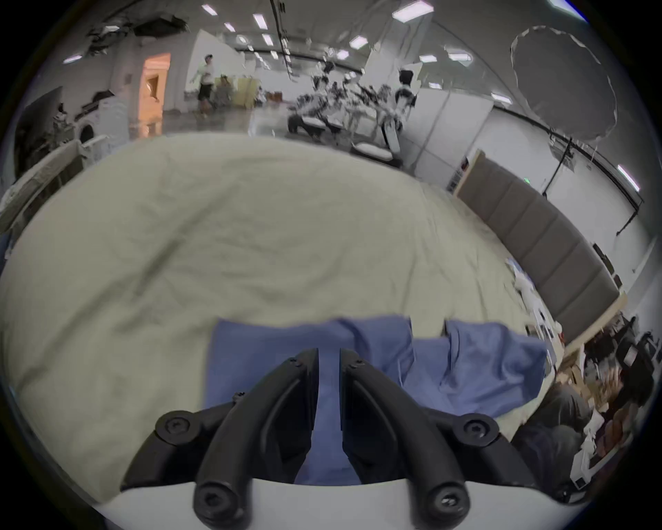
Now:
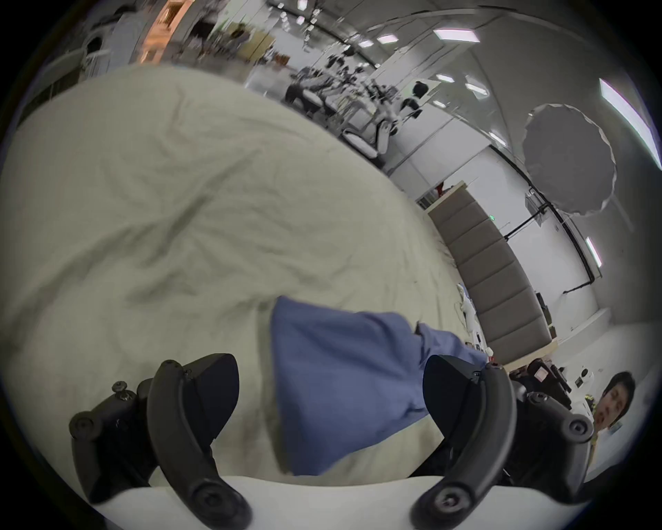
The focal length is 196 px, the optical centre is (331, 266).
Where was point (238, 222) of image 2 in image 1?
[206, 255]
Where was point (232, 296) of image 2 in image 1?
[191, 322]
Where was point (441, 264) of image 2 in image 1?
[480, 244]
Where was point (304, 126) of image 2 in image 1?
[297, 150]
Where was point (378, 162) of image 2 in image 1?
[395, 161]
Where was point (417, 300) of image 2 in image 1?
[447, 292]
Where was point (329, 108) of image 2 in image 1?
[334, 126]
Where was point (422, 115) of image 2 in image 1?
[418, 100]
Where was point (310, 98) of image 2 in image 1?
[310, 123]
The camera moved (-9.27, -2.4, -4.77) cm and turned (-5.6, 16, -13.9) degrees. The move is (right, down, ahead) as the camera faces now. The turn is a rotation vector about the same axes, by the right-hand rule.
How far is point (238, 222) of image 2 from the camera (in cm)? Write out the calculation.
In image 1: (206, 255)
Lens distortion: too large to triangulate
Estimated depth ≈ 20.9 cm
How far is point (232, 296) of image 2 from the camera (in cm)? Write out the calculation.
In image 1: (191, 322)
Lens distortion: too large to triangulate
Estimated depth ≈ 16.1 cm
